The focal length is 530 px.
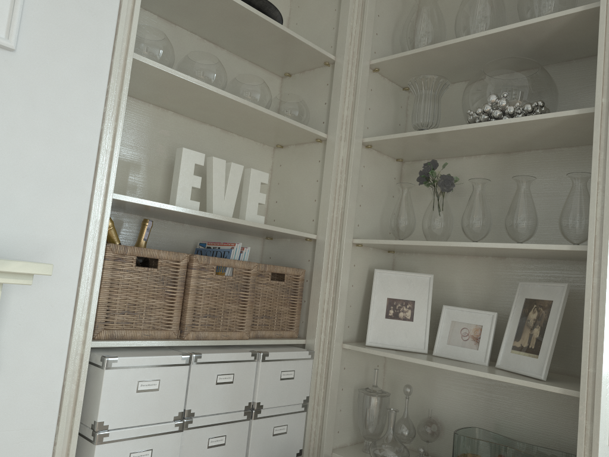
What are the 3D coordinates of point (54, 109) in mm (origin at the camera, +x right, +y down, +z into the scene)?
(-618, -293, 1303)

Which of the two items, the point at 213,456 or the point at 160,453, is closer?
the point at 160,453

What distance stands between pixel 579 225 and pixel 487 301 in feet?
1.62

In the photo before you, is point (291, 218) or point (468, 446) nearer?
point (468, 446)

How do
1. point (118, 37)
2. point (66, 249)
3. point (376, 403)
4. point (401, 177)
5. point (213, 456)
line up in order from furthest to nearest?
point (401, 177) → point (376, 403) → point (213, 456) → point (118, 37) → point (66, 249)

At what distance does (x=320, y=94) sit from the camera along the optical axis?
221 cm

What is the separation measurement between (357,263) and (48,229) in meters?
1.20

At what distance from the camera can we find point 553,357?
1825 mm

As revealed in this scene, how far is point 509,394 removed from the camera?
75.1 inches

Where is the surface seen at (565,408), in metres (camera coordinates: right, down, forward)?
(0.88, 0.61, 1.78)

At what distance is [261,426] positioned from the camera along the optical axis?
178 centimetres

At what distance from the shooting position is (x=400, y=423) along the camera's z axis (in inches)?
80.5

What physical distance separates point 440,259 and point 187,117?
3.82 ft

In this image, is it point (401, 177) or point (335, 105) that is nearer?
point (335, 105)

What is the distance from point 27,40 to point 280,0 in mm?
1384

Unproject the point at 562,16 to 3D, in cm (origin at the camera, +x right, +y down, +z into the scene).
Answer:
(81, -66, 165)

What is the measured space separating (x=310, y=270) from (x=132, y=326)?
773mm

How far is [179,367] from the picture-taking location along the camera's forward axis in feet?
5.03

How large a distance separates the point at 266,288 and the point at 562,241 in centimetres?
107

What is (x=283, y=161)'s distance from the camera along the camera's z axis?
2304 mm

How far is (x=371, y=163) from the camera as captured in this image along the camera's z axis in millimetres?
2202

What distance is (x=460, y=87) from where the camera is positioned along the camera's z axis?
2230 mm

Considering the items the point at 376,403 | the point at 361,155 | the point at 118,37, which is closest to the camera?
the point at 118,37
